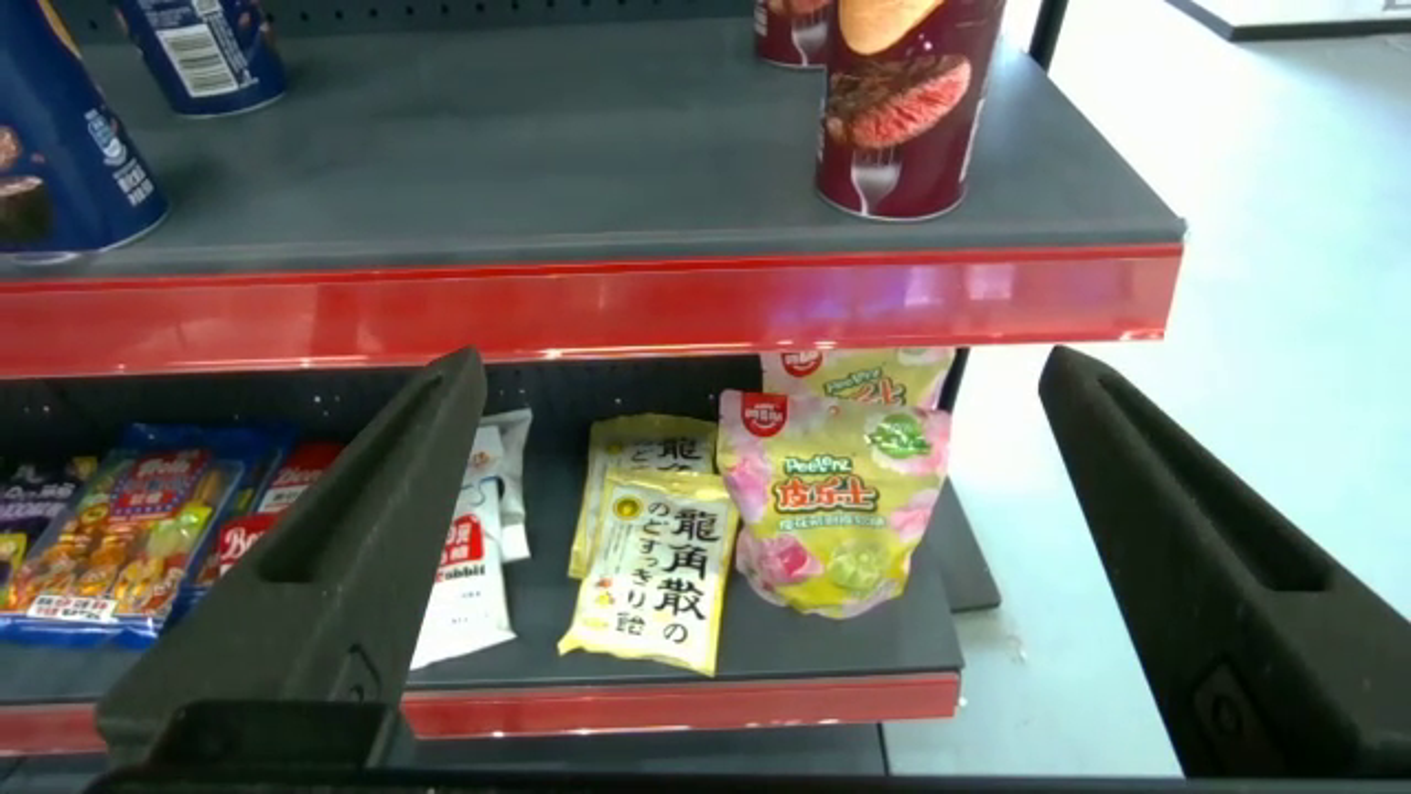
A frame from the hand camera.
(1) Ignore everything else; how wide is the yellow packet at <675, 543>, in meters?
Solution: Around 0.117 meters, I'd say.
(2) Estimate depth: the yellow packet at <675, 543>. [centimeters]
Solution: It's roughly 65.6 centimeters from the lens.
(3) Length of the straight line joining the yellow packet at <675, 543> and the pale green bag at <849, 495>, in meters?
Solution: Best guess: 0.180 meters.
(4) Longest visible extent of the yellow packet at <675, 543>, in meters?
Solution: 0.173 meters, roughly.
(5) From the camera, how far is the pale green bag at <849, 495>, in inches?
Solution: Its depth is about 21.8 inches.
